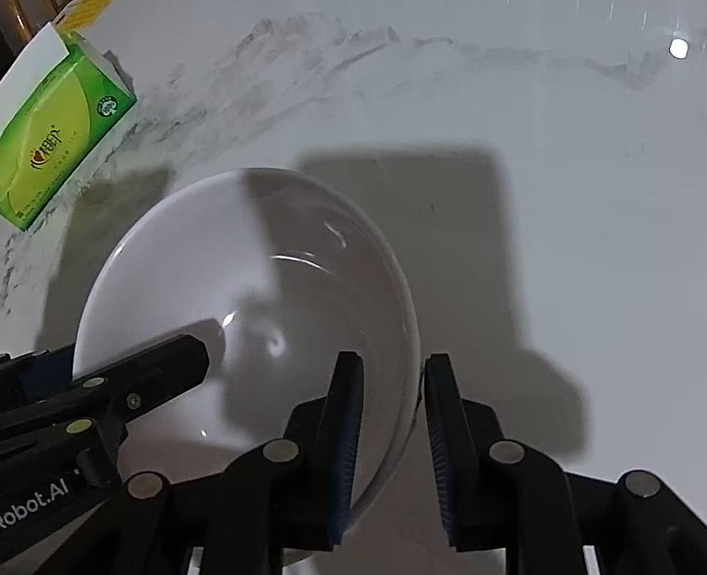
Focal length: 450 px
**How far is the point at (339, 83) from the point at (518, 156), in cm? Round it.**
10 cm

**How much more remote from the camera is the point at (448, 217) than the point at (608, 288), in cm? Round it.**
3 cm

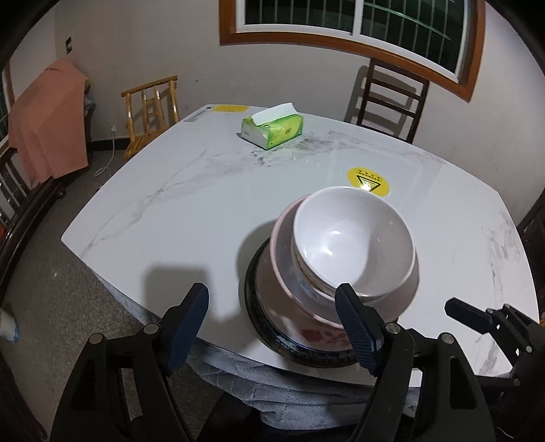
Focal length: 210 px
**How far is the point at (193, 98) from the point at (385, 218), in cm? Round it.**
147 cm

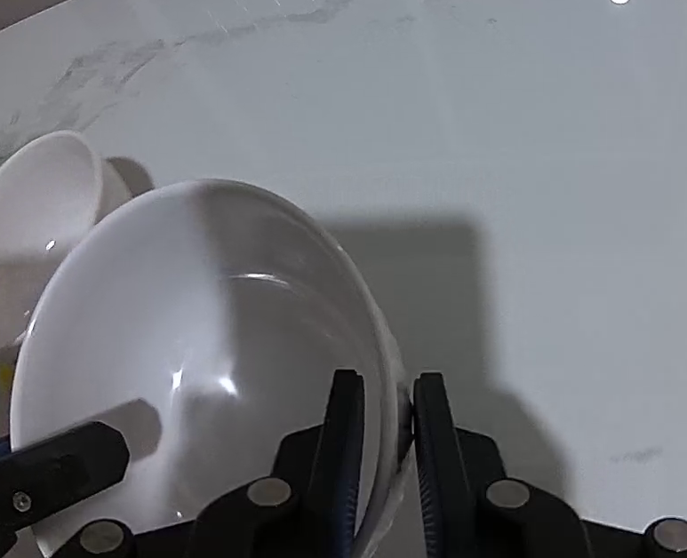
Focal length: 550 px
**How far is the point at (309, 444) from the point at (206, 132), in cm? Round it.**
23 cm

